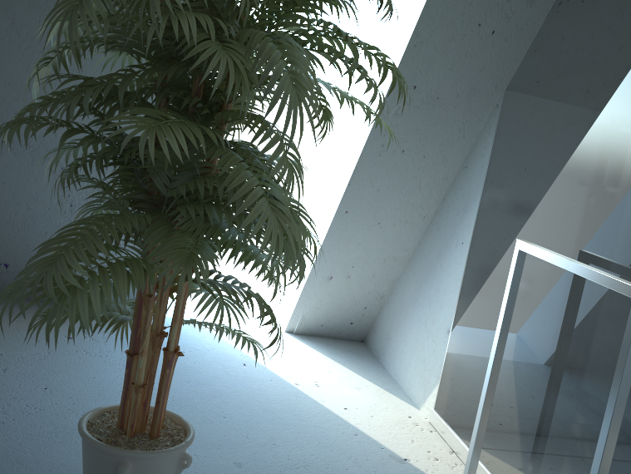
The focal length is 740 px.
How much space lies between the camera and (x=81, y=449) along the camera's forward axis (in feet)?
7.40

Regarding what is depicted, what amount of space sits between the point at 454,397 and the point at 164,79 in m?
1.73

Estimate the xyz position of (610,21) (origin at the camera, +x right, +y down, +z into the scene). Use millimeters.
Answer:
(897, -655, 2187)

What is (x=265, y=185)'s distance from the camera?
151 cm

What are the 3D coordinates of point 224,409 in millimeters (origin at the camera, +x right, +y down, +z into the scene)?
(-335, 632, 2748)

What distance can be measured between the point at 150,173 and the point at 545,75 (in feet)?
4.93

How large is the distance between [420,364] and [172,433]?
5.05ft

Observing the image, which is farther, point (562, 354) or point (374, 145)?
point (374, 145)

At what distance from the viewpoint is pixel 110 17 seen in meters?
1.40

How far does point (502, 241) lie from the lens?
264 cm

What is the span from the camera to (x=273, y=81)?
133cm

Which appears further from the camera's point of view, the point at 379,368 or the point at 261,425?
the point at 379,368

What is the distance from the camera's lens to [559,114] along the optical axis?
240 centimetres

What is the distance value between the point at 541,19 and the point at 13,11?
6.00ft

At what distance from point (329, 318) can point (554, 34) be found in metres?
1.88

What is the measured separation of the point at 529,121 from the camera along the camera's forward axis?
2580 millimetres

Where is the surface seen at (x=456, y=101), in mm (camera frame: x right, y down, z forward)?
(553, -528, 2846)

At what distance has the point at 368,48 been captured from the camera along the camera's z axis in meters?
1.74

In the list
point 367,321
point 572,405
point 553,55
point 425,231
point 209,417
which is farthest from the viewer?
point 367,321

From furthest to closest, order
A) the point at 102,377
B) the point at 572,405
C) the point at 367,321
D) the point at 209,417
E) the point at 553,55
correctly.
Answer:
the point at 367,321 > the point at 102,377 > the point at 209,417 > the point at 553,55 > the point at 572,405

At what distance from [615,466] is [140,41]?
1.56 metres

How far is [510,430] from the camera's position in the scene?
2.40m
